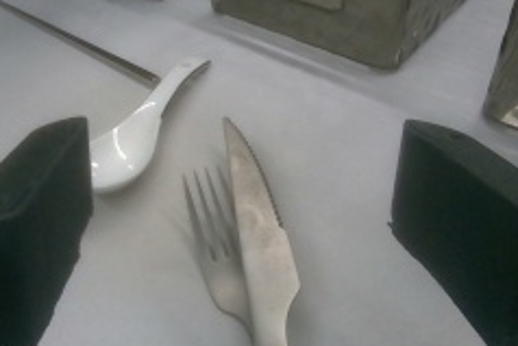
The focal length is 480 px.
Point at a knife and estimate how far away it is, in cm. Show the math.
Pixel: (273, 279)
Edge pixels: (243, 249), (288, 242)
Span in the image = √((288 − 243)² + (249 − 242)²) = 46 px
Real span ≈ 1.8 cm
Depth = focal length × real span / span in the image = 480 × 1.8 / 46 = 18.8 cm
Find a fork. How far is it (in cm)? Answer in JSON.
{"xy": [214, 227], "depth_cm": 22.0}
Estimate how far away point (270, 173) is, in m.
0.240
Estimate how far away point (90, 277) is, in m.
0.209
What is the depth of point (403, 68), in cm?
28.4
